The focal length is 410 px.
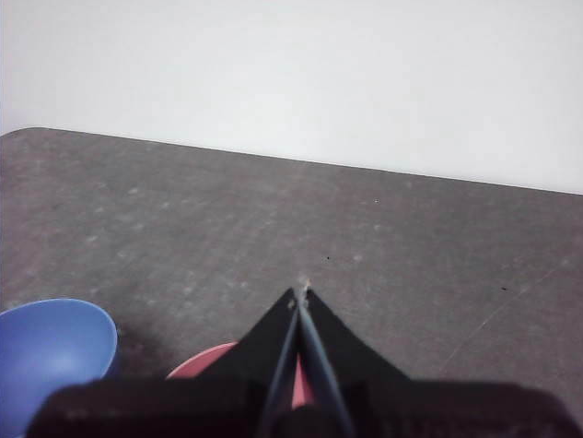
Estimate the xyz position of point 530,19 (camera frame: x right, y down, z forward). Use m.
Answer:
(0.349, -0.292, 0.602)

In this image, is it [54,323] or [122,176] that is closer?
[54,323]

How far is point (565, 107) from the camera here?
0.650 meters

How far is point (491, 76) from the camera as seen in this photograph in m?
0.657

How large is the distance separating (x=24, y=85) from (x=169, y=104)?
0.351 m

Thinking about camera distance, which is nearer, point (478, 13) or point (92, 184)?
point (478, 13)

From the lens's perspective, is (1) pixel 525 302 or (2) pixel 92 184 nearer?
(1) pixel 525 302

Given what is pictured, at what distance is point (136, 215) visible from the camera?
660mm

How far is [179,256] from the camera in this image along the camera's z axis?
576 millimetres

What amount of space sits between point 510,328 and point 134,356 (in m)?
0.410

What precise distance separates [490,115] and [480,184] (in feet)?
0.396

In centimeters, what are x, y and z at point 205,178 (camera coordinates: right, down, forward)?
(-15.7, -7.4, 76.2)

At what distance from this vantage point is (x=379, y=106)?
733mm

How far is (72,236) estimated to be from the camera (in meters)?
0.615

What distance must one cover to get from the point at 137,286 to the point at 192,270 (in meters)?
0.068

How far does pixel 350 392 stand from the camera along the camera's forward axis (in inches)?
2.69

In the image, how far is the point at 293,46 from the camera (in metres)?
0.722

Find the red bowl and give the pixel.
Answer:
[202, 363]
